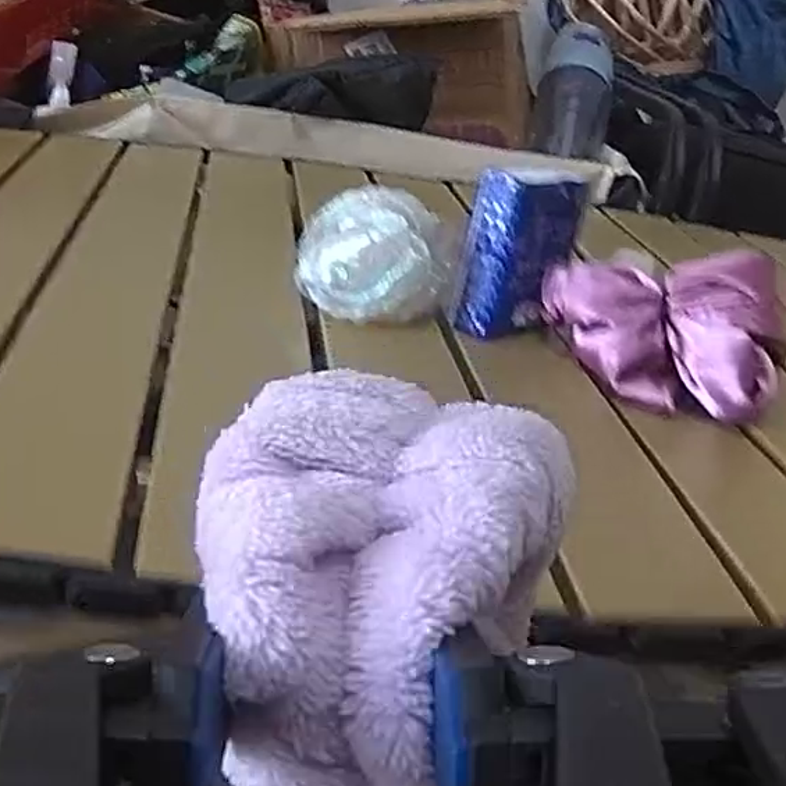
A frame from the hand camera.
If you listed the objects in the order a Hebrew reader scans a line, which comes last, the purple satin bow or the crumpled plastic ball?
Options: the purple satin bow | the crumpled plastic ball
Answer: the crumpled plastic ball
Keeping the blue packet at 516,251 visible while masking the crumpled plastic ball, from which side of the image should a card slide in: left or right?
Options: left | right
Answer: left
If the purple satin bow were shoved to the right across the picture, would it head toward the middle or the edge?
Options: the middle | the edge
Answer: the edge
